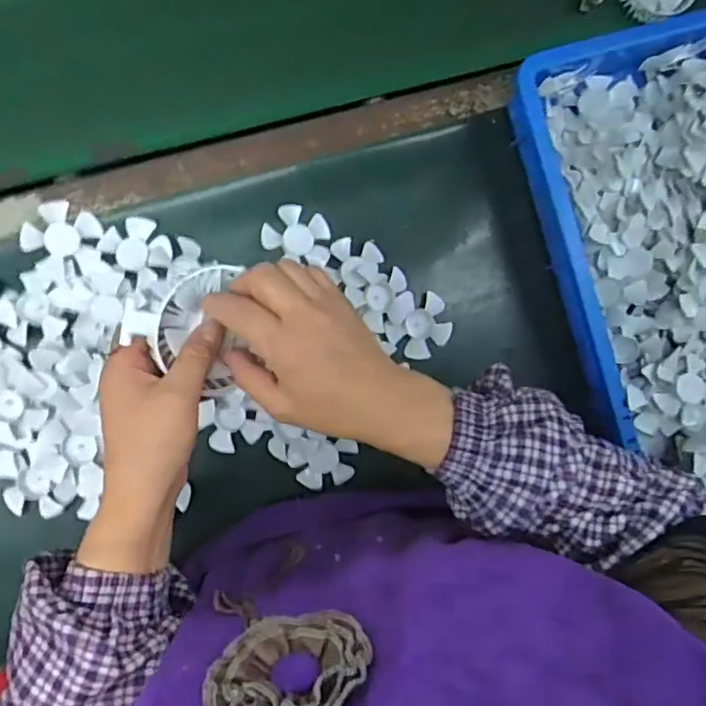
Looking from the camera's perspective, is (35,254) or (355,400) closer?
(355,400)

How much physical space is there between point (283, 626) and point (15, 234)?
0.500 meters

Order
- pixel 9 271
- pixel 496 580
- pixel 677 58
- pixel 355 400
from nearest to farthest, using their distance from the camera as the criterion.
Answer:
pixel 496 580 → pixel 355 400 → pixel 9 271 → pixel 677 58

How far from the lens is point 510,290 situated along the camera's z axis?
2.306 feet

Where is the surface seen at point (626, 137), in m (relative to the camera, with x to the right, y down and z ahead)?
(0.299, -0.235, 0.664)

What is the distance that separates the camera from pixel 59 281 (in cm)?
60.8

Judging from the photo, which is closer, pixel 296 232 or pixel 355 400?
pixel 355 400

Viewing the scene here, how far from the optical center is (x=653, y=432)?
0.652 meters

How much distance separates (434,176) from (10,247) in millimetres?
450

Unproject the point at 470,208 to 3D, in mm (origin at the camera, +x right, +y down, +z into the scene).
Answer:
(133, -165, 693)

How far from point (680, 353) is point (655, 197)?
0.176 m

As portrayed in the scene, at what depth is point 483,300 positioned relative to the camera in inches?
27.34

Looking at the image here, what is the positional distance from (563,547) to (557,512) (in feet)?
0.080

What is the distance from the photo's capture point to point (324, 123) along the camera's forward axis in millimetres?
661

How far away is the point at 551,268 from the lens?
2.259 feet

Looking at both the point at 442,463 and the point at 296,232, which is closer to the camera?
the point at 442,463

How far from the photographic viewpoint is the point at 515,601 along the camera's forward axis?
1.004ft

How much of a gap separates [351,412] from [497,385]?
0.366ft

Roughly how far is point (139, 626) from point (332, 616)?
0.435 ft

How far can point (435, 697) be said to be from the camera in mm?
258

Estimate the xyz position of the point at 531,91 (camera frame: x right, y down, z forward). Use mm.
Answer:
(184, -269, 625)

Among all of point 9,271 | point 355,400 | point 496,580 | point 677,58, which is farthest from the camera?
point 677,58

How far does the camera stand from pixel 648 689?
0.246 meters
